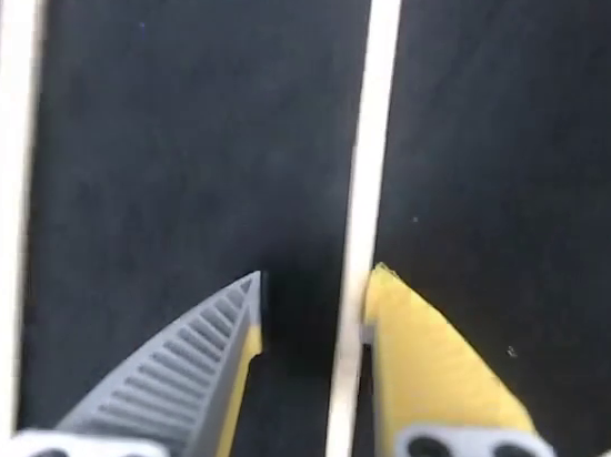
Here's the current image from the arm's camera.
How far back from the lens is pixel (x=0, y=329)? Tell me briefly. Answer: That's 0.144 m.
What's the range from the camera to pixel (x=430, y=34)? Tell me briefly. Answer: Its depth is about 0.134 m.
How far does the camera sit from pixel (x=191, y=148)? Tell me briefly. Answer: 0.136 m or so.
